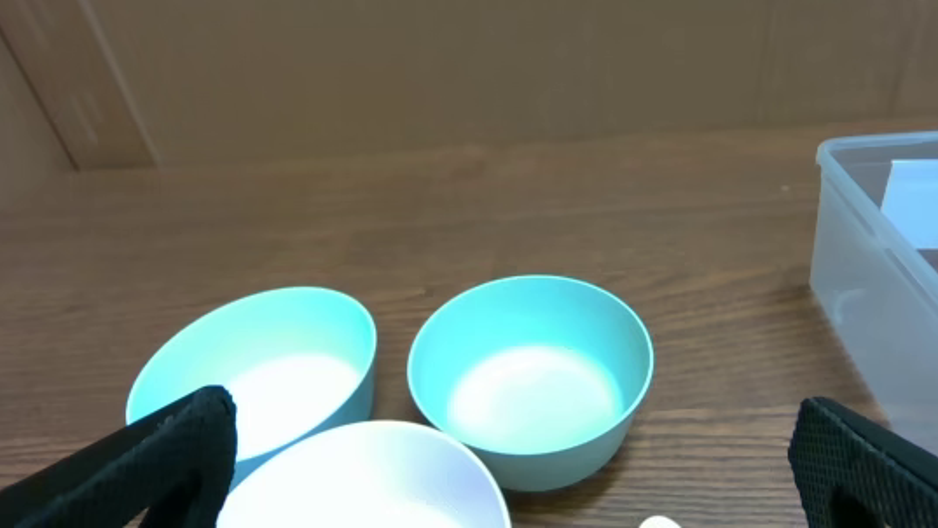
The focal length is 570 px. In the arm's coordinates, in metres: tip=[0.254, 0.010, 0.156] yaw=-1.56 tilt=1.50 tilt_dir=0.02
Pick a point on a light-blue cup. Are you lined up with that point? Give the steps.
Light-blue cup: at (530, 359)
Where the gripper would land if it went straight down: below the image
Gap right in the image ≈ -0.004 m
Gap up in the image ≈ 0.179 m
Image right, in the arm's axes = (cos(yaw), sin(yaw)) = (cos(-1.56), sin(-1.56)) = (0.011, -1.000)
Image up, in the arm's axes = (-sin(yaw), cos(yaw)) = (1.000, 0.011)
Move = gap right × image right + gap up × image up = -0.004 × (0.011, -1.000) + 0.179 × (1.000, 0.011) = (0.179, 0.006) m
Goal = tip + move = (0.254, 0.010) + (0.179, 0.006) = (0.433, 0.016) m
Distance to move = √(0.179² + 0.006²) = 0.179 m
Lined up (within 0.02 m)? 0.179 ≥ 0.02, so no
